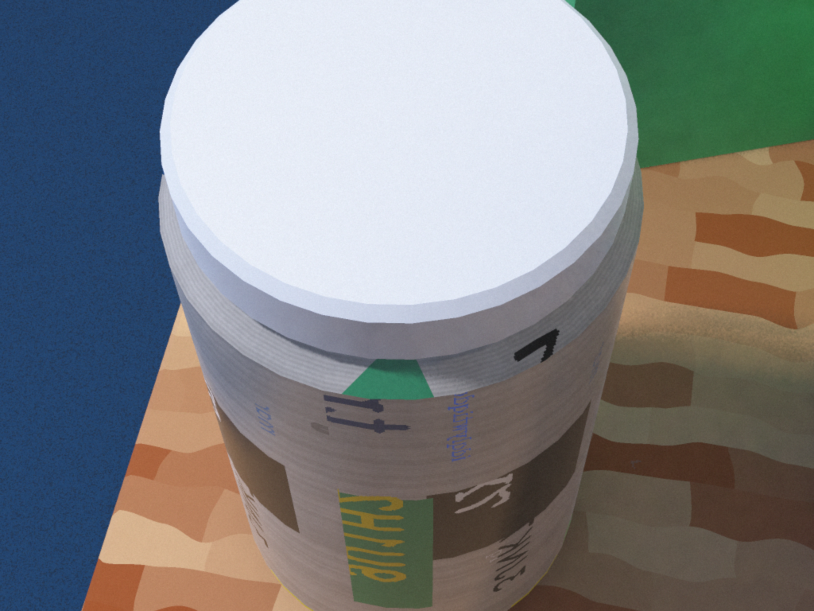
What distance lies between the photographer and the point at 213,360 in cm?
22.8

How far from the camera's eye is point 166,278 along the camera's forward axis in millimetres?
1150

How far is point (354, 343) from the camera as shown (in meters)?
0.20

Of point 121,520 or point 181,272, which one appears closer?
point 181,272

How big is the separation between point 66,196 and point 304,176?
1042 mm

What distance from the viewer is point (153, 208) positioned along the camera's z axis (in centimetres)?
119.1

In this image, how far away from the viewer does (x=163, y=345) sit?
111.4cm

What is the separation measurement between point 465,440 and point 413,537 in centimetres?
4.2

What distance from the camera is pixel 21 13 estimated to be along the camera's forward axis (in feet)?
4.34

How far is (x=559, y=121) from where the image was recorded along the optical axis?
21.0 centimetres

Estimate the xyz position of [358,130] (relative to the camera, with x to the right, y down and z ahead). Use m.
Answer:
(-0.008, -0.028, 0.209)

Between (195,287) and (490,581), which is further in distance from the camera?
(490,581)

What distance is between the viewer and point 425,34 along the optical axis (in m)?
0.22

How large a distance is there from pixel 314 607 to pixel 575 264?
0.483ft

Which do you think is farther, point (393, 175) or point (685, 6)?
point (685, 6)

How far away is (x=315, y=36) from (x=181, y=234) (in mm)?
40

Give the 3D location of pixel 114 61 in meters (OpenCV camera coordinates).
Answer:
(-0.291, -0.242, 1.286)
